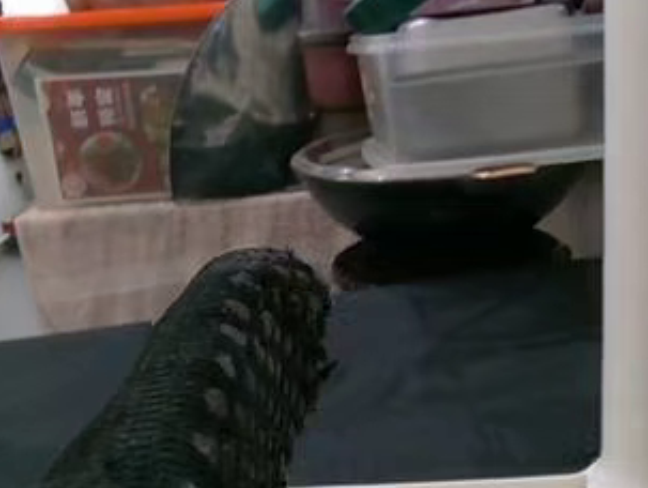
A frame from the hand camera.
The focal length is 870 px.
* **the upright leg at [640, 129] depth (from camera):** 12 inches
* **estimated 3D distance, the spot at [108, 103] to the upright leg at [640, 129]:** 37 inches
* **nearest pick (the spot at [373, 307], the spot at [634, 52]):** the spot at [634, 52]
* **the spot at [108, 103] z-depth:** 45 inches
* **camera-to-spot at [240, 266] distance:** 4 inches
* **3D distance between the spot at [212, 463] and the spot at [454, 3]:** 35 inches
* **depth to the spot at [625, 174]:** 13 inches
